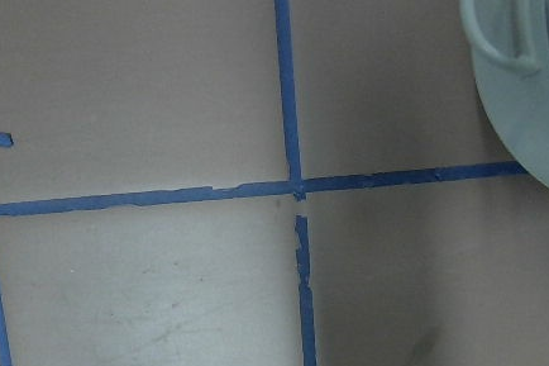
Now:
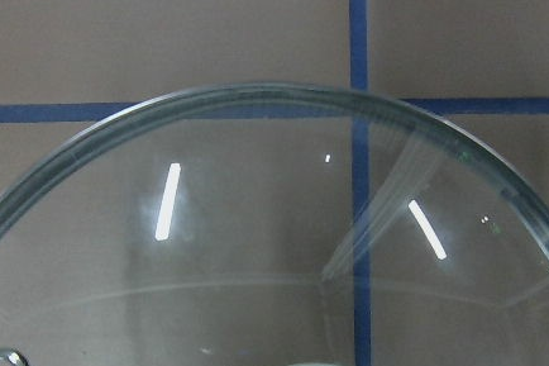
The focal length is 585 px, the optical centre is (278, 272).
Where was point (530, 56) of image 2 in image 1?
out of view
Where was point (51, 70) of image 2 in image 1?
out of view
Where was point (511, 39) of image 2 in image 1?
out of view
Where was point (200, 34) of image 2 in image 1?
out of view
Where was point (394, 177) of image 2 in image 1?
out of view
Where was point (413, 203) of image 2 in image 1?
out of view
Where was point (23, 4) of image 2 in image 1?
out of view
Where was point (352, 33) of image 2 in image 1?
out of view
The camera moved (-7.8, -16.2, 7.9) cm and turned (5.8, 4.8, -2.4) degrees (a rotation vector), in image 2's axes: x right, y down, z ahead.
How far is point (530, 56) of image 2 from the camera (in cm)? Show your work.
In image 1: out of view, so can't triangulate
Estimated depth ≈ 34.3 cm
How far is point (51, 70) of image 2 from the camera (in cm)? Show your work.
In image 1: out of view, so can't triangulate
Estimated depth ≈ 32.7 cm
